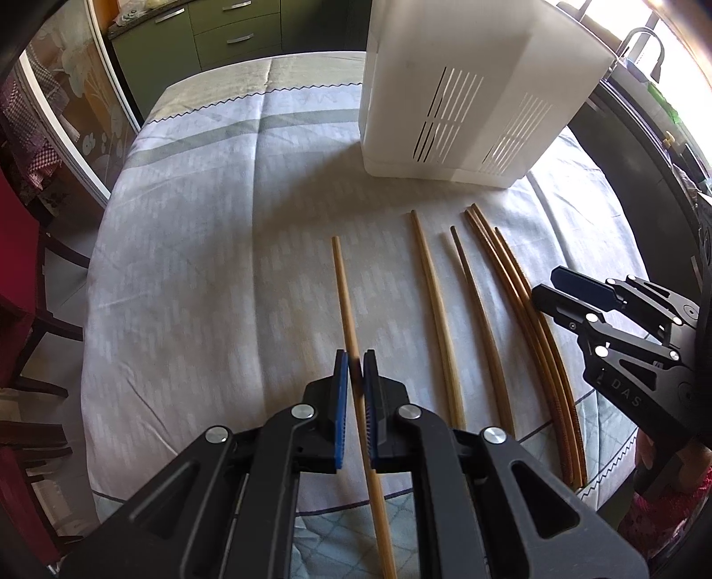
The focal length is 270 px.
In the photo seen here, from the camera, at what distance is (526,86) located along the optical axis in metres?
0.097

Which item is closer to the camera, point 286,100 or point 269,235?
point 269,235

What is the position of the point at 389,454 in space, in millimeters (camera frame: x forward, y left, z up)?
(63, -10, -43)

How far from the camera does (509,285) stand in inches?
6.48

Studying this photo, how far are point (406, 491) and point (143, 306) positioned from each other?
19.5cm

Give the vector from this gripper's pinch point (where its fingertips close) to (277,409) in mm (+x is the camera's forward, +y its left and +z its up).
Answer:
(0, 40, -27)

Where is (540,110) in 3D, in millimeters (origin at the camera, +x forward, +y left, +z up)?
(111, -115, 112)

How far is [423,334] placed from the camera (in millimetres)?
152

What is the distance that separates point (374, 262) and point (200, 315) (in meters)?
0.108

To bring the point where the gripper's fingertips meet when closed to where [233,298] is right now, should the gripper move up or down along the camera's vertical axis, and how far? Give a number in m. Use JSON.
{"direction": "up", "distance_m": 0.031}

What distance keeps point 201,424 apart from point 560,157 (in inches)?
17.11

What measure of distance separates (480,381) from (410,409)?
9.2cm

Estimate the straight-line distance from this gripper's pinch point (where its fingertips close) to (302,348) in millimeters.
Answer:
30

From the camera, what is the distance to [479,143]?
149mm

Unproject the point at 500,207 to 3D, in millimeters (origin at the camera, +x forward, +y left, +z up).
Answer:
(190, -118, 68)

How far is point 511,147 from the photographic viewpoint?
14.8cm

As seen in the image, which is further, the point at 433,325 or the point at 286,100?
the point at 286,100

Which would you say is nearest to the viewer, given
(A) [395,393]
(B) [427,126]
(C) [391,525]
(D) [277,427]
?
(D) [277,427]

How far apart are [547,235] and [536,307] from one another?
0.256 feet

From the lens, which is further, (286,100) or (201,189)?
(286,100)

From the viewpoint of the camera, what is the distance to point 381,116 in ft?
0.435

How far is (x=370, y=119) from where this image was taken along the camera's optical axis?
0.453ft

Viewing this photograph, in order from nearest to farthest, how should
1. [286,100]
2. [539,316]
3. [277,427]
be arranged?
[277,427] < [539,316] < [286,100]

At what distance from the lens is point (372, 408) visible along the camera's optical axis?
0.080 metres

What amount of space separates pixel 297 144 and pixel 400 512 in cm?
26.2

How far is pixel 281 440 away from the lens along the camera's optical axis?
0.204 feet

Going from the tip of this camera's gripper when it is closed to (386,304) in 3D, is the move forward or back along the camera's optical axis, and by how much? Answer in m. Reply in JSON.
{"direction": "forward", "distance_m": 0.025}
